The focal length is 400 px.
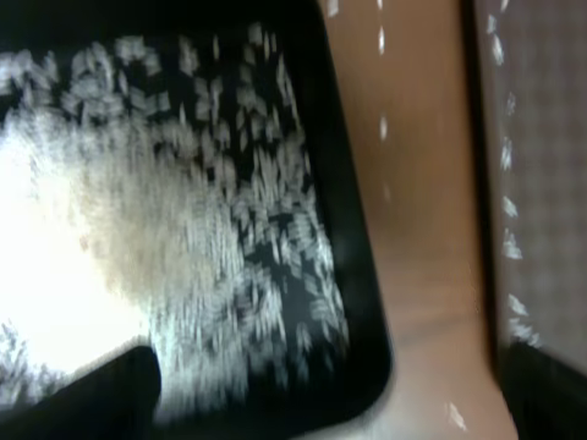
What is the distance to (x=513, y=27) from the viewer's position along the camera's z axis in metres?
0.20

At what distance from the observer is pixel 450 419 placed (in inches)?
7.56

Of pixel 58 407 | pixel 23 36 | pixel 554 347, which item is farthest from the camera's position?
pixel 554 347

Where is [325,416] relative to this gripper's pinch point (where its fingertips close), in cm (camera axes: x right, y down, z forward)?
(0.8, 5.9, 9.1)

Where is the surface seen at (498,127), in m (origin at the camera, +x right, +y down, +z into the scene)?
(0.106, -0.048, 0.197)

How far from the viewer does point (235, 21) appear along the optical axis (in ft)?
0.61

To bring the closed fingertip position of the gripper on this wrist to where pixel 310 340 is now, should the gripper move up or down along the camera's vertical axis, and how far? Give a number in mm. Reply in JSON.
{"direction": "down", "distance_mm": 23}

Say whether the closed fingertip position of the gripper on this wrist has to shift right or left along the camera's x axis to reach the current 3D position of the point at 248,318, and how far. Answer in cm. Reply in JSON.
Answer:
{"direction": "left", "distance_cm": 2.7}

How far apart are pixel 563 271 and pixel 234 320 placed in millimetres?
171

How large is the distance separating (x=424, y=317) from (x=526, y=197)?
83 millimetres

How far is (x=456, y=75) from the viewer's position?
199 mm

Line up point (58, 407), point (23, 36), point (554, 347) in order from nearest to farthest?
point (58, 407)
point (23, 36)
point (554, 347)

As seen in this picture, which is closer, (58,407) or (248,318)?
(58,407)

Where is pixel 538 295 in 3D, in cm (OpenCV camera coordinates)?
(12.8, 3.9, 19.6)

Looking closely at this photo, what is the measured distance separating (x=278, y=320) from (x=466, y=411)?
0.351ft

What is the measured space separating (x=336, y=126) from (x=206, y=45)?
7.1 cm

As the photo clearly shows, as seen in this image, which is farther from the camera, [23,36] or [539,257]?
[539,257]

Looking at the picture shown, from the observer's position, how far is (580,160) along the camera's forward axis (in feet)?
0.66

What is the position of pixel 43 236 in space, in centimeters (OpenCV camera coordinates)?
(-10.6, 0.7, 17.8)

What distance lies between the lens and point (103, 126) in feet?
0.59

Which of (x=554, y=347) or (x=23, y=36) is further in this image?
(x=554, y=347)

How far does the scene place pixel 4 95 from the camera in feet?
0.58

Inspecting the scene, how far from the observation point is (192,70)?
0.18m

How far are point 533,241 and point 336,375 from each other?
0.12 meters

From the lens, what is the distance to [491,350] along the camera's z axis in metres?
0.20

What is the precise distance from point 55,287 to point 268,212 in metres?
0.10

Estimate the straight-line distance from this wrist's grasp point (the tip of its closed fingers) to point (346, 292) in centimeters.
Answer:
9.6
